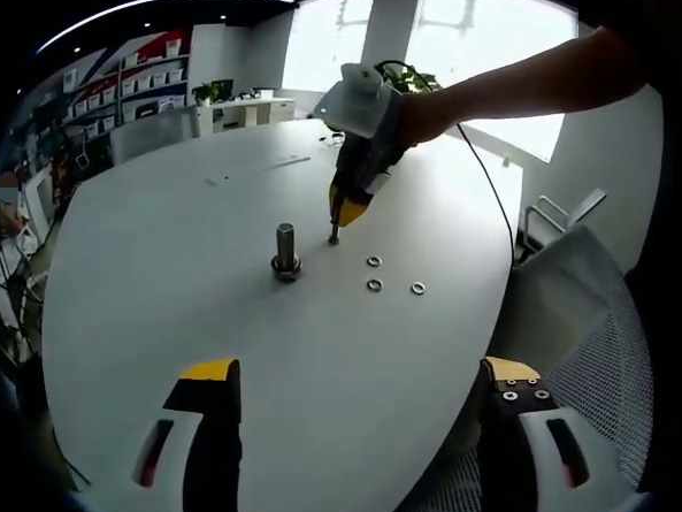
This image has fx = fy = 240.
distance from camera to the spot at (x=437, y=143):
1248 mm
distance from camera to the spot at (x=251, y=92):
2505 mm
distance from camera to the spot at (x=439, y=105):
217 mm
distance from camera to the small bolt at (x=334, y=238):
350 mm
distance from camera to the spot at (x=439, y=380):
202 mm
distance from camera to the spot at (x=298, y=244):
341 mm
